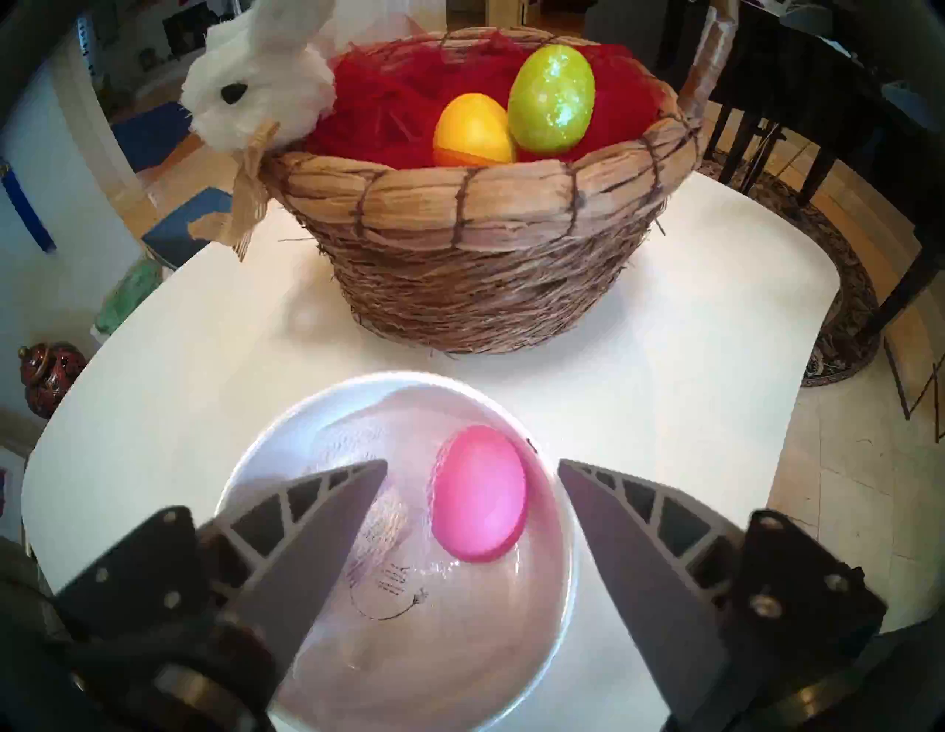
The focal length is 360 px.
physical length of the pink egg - 5.1 cm
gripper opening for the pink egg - 3.6 cm
